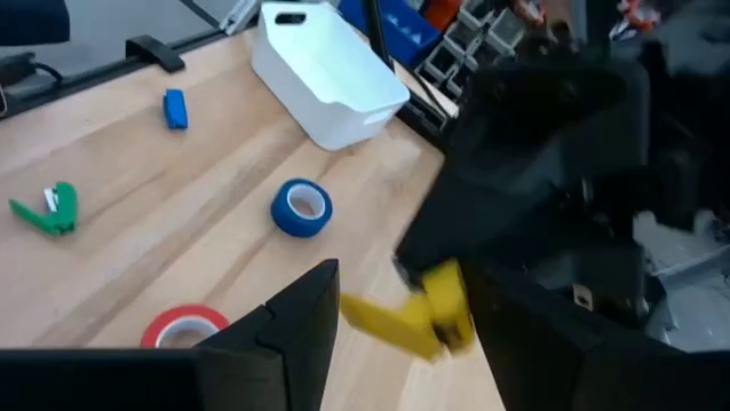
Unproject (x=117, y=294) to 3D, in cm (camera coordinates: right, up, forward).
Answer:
(-18.6, -6.7, 27.6)

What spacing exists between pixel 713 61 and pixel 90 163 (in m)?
0.41

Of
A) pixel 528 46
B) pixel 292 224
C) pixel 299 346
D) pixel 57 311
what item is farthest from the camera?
pixel 292 224

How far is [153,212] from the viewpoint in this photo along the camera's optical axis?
32.6 cm

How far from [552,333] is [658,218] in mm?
95

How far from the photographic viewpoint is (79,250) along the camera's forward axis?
0.28 metres

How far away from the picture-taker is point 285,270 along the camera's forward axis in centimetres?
35.7

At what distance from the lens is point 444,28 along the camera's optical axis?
226.8cm

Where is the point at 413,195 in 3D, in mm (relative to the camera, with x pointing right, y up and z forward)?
(69, 14, 524)

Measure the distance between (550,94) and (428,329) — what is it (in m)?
0.08

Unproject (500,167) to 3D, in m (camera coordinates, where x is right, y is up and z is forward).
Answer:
(0.040, 0.011, 0.110)

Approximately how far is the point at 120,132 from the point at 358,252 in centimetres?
26.5

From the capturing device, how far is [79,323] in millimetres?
255

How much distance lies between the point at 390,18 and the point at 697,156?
2475 millimetres

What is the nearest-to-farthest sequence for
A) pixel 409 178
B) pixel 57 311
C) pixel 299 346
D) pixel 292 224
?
pixel 299 346 < pixel 57 311 < pixel 292 224 < pixel 409 178

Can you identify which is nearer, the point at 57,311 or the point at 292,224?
the point at 57,311

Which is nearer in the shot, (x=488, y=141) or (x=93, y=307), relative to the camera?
(x=488, y=141)

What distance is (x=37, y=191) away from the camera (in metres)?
0.29

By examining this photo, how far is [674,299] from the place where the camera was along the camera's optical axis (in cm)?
272.8

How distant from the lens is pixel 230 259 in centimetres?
33.6

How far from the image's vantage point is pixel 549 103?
0.368ft

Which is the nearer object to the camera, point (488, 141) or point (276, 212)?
point (488, 141)

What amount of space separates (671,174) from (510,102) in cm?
5.7
